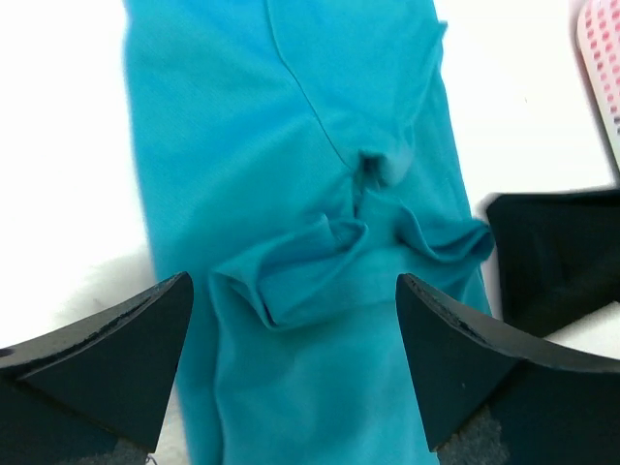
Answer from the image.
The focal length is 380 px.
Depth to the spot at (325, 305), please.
18.0cm

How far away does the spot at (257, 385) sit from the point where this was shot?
17.9cm

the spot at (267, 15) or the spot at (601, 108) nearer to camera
the spot at (267, 15)

